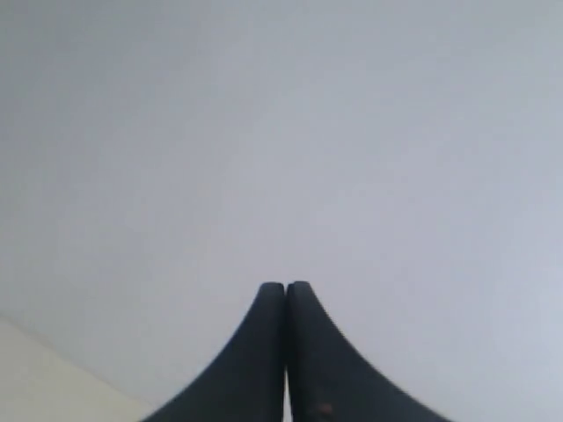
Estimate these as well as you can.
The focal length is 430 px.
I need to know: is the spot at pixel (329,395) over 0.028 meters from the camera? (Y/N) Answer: Y
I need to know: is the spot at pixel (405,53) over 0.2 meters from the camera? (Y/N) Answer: Y
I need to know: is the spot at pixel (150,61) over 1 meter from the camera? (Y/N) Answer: N
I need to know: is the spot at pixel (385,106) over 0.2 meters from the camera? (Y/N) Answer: Y
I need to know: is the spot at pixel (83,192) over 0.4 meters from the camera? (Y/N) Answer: Y
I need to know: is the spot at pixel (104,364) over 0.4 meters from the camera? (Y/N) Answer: Y
